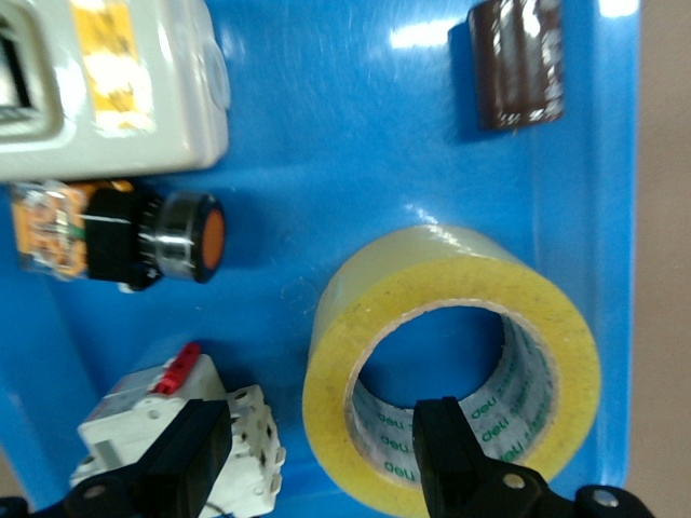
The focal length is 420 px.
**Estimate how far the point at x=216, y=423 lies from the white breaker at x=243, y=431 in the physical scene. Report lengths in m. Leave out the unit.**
0.047

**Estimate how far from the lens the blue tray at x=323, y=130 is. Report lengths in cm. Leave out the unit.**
16.6

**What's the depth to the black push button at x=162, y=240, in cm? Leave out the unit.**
14.7

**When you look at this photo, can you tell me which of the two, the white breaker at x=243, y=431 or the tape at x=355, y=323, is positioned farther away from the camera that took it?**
white breaker

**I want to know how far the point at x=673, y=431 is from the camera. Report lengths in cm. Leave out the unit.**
22.1

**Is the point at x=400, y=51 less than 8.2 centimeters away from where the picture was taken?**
nope

